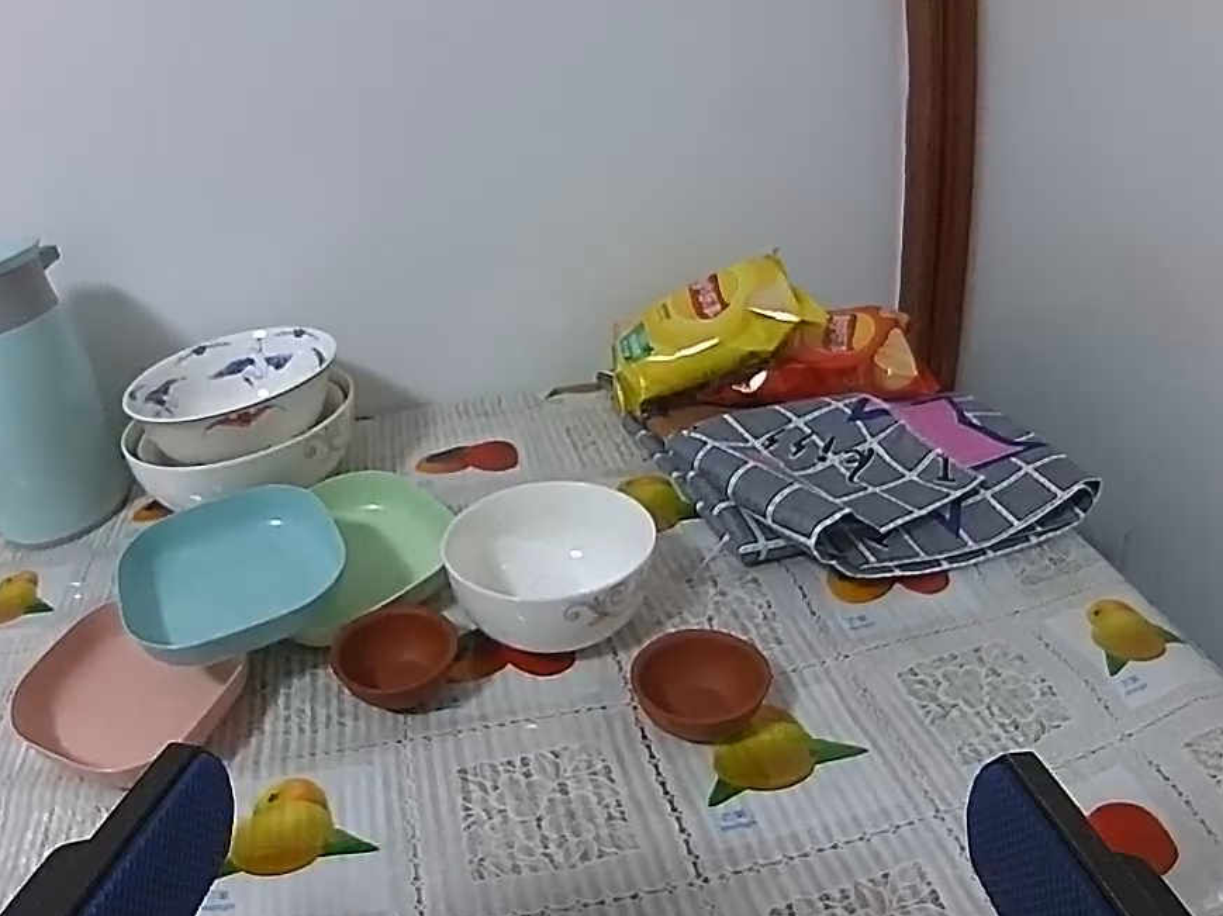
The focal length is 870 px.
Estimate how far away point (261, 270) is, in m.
0.695
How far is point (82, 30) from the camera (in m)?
0.541
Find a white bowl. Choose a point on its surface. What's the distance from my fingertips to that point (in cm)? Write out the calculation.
Where the fingertips would meet: pixel (609, 745), depth: about 12.9 cm
White bowl: pixel (549, 559), depth: about 53.4 cm
Ahead = object depth - fingertip depth = 53.4 - 12.9 = 40.5 cm
Right of the fingertips: about -3.3 cm
Down from the fingertips: about -0.4 cm
Total distance = sqrt(ahead^2 + right^2 + down^2) = sqrt(40.5^2 + (-3.3)^2 + (-0.4)^2) = 40.6 cm
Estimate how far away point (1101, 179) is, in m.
0.588
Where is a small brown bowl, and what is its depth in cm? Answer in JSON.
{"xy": [391, 654], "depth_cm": 47.3}
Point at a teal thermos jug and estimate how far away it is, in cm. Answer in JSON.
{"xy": [40, 432], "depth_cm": 57.1}
